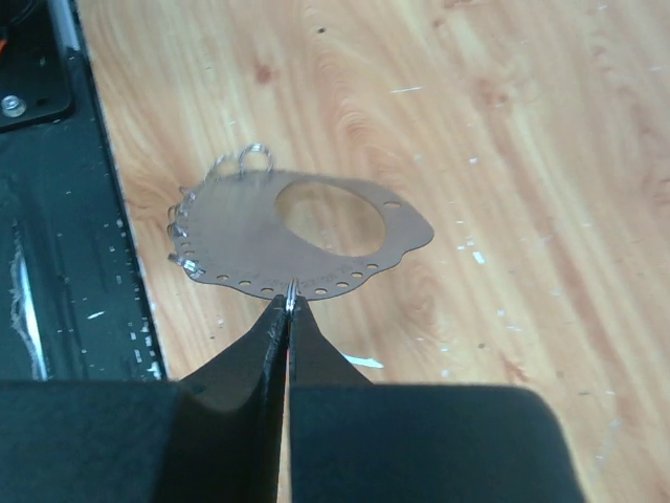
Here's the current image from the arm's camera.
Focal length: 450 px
- I want to know how far point column 87, row 413 is from the camera. (in m)
- 0.031 m.
- Tell which is farther away: point column 340, row 50 or point column 120, row 237.
- Point column 340, row 50.
- Distance of point column 171, row 56 from the lens? (in m)
- 0.316 m.
- Work out how far point column 270, row 79 is from point column 120, row 237. (in m)
- 0.152 m.
